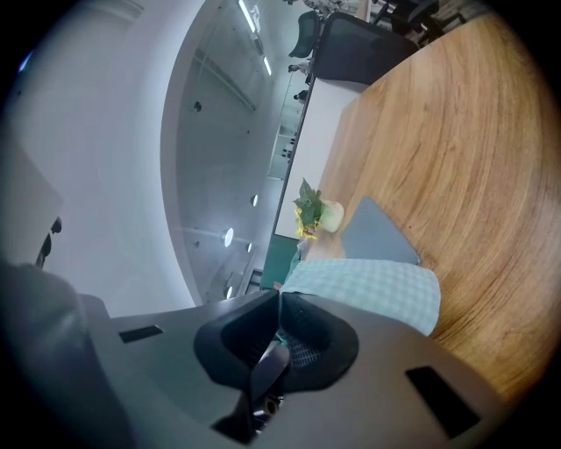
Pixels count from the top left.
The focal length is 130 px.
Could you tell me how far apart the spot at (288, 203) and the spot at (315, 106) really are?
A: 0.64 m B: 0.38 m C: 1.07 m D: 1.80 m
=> A: 0.64 m
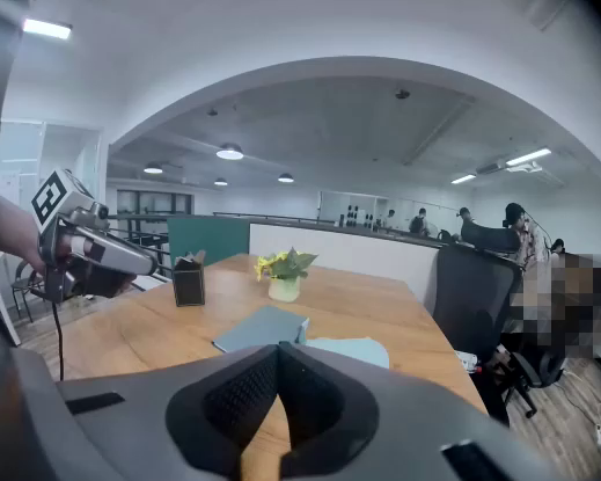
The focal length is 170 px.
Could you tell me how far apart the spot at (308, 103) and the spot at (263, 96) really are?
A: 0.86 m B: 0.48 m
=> A: 0.86 m
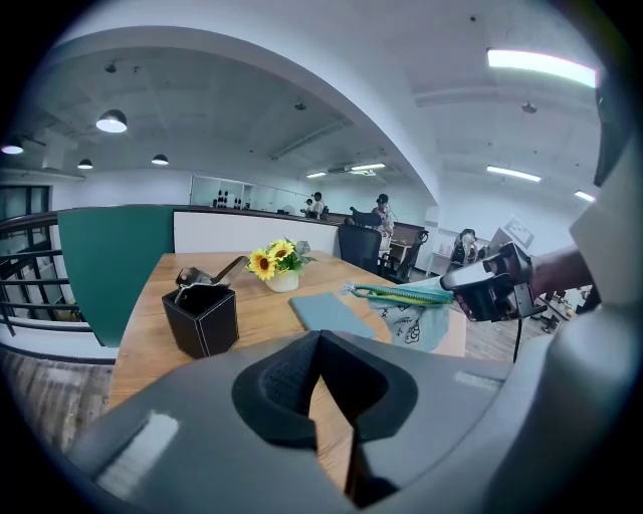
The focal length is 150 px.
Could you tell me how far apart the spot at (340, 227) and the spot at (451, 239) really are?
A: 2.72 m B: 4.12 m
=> B: 4.12 m
